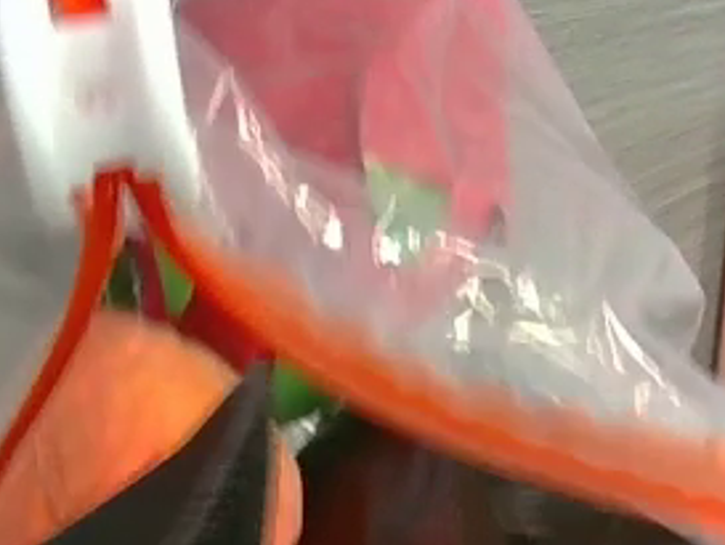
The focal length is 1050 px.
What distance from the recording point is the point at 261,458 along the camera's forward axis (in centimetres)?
11.7

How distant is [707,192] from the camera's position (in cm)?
53.5

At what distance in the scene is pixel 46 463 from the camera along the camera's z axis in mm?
188

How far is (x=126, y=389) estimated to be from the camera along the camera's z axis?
19.5 cm

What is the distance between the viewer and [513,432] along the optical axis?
0.371ft

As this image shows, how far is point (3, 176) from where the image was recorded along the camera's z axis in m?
0.234

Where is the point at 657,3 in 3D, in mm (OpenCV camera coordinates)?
(132, -120, 458)

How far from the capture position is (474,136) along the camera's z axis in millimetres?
224

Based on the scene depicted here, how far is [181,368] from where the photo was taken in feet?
0.661

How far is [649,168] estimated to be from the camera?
48.1 centimetres
